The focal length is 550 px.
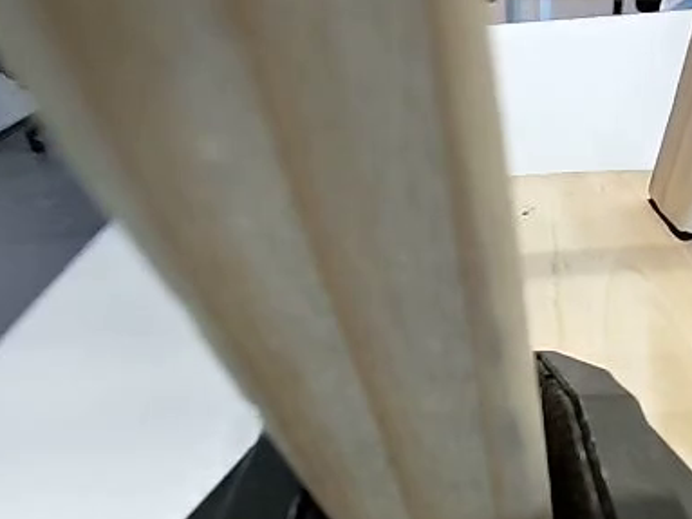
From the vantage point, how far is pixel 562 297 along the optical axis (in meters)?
0.210

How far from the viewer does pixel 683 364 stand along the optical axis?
16.0 cm

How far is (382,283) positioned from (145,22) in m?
0.022

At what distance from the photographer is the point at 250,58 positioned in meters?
0.036

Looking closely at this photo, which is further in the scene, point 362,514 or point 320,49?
point 362,514

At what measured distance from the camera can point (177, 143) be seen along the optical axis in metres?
0.039

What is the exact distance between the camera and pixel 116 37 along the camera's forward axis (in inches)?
1.42

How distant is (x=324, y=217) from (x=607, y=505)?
0.040m

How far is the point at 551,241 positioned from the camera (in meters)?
0.252

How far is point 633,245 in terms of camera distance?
0.236m

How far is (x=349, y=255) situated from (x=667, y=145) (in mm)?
262

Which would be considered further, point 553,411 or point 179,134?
point 553,411

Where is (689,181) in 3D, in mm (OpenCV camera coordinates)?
(150, -35, 227)

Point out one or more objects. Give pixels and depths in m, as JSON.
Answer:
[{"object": "leg", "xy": [335, 208], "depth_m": 0.041}]

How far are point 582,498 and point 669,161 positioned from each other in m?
0.245

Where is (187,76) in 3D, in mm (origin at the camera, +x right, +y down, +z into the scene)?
(-9, -11, 37)

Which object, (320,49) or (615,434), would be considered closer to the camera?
(320,49)

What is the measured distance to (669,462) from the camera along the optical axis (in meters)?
0.053
